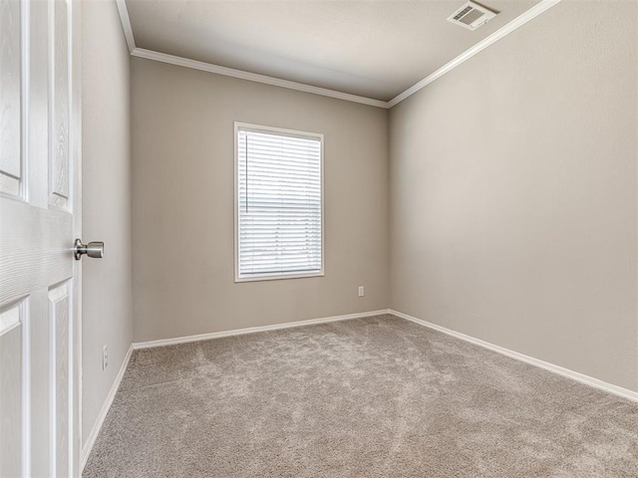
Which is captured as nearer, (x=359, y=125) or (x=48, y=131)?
(x=48, y=131)

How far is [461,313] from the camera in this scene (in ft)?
10.7

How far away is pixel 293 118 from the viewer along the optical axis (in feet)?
12.1

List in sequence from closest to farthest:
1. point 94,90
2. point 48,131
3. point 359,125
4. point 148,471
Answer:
point 48,131
point 148,471
point 94,90
point 359,125

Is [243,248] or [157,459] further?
[243,248]

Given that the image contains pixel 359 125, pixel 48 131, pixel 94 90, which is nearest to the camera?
pixel 48 131

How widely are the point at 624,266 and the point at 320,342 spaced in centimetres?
233

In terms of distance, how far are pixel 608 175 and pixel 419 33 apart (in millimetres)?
1791

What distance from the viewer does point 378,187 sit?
13.7 feet

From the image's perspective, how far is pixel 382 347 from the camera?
301 centimetres

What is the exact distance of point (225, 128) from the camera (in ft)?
11.0

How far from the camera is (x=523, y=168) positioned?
265 centimetres

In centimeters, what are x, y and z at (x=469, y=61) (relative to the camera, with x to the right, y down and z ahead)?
(140, -166, 311)

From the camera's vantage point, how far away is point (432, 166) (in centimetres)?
358

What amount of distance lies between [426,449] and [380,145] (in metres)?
3.40

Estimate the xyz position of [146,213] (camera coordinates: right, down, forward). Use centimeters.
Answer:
(-157, -23, 304)

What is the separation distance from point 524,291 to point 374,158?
7.42ft

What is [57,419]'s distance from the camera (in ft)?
2.54

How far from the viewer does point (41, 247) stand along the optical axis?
68 cm

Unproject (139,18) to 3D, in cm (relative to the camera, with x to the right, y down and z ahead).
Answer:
(-140, -172, 260)

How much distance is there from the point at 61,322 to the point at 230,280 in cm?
261

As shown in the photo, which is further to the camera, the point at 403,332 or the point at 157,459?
the point at 403,332

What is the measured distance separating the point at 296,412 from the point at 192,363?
1125 mm
